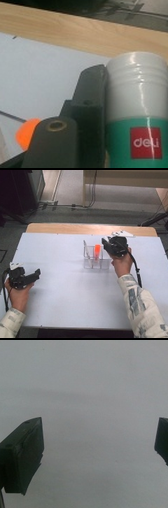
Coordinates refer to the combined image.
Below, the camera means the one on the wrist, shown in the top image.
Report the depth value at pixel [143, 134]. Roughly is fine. 8 cm
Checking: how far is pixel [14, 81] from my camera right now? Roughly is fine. 32 cm
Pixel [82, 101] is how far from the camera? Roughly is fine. 8 cm
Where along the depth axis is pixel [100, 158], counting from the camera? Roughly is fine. 8 cm
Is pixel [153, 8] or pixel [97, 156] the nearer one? pixel [97, 156]
